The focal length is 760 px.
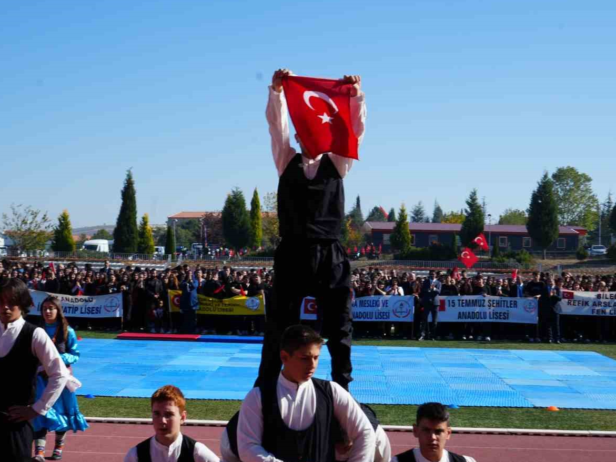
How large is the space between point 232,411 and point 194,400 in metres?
1.04

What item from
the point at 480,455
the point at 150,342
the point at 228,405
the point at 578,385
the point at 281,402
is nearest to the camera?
the point at 281,402

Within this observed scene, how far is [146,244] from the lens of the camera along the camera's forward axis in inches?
2490

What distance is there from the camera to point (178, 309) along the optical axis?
20.1 m

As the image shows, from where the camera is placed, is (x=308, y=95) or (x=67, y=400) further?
(x=67, y=400)

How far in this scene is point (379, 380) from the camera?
12963 mm

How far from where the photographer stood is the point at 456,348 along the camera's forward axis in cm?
1758

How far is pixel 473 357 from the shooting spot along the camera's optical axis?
16.1 m

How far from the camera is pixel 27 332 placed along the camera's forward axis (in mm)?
4847

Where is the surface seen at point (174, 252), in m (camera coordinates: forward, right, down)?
(59.50, -10.39, 1.70)

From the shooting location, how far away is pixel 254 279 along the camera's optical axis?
20.2 meters

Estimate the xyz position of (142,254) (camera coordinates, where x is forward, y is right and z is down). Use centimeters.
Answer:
(5635, -1220, 172)

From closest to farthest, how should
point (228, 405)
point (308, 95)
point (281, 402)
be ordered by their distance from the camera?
point (281, 402) < point (308, 95) < point (228, 405)

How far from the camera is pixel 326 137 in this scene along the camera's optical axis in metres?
5.03

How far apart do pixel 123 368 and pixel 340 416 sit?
36.1ft

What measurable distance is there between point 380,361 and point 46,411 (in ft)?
36.8

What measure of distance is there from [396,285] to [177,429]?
55.6 ft

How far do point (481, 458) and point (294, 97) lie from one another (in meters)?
4.67

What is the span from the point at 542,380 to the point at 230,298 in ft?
30.3

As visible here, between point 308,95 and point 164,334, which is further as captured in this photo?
point 164,334

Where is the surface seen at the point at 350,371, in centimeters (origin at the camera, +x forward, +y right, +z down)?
(486, 27, 90)

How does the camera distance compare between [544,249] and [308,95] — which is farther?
[544,249]

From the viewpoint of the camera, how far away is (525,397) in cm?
1163
